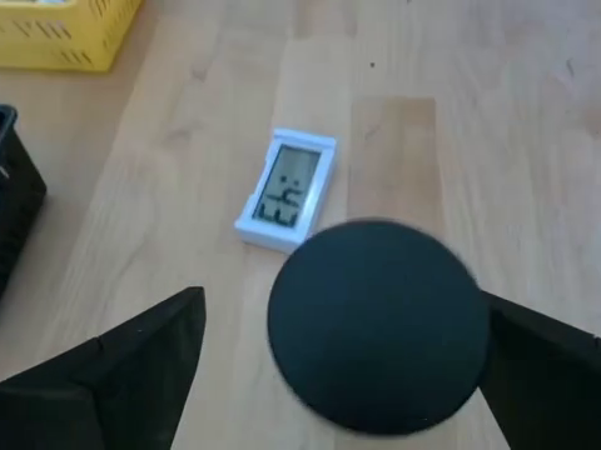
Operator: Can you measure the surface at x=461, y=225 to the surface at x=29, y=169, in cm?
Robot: 21.8
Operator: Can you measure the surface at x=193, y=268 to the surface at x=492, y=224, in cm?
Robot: 14.8
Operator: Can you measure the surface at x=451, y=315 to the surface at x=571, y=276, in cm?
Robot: 13.8
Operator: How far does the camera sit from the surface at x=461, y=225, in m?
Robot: 0.200
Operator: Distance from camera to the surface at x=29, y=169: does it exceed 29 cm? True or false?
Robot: False
